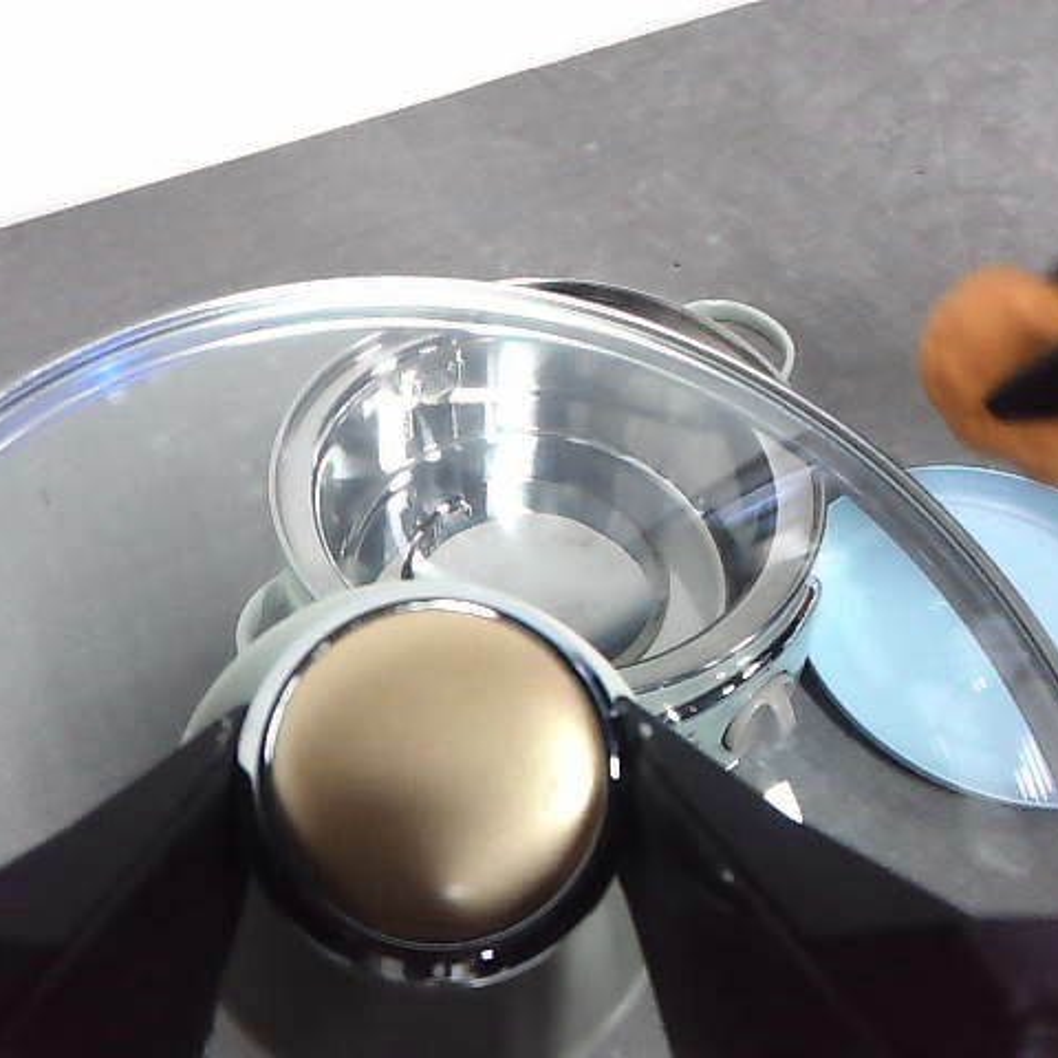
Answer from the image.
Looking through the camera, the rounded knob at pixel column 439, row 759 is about 11 cm away.
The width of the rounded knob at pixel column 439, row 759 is 4 cm.
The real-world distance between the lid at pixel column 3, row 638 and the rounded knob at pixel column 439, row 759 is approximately 51 cm.
